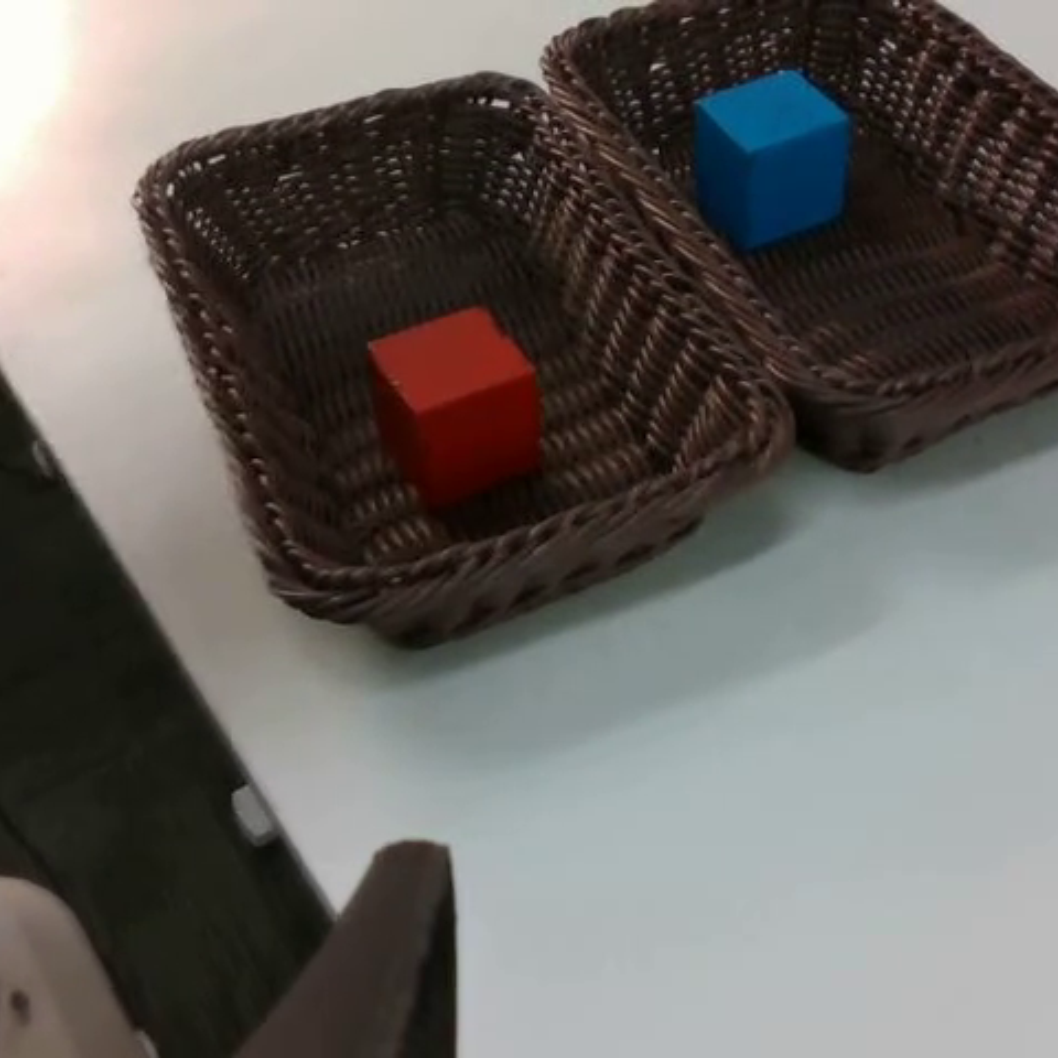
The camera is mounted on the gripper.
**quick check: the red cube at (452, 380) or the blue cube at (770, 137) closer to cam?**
The red cube

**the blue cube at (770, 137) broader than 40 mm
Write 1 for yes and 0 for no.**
1

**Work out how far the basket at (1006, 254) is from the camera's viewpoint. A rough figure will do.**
60 cm

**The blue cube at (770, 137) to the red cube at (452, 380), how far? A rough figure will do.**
19 cm

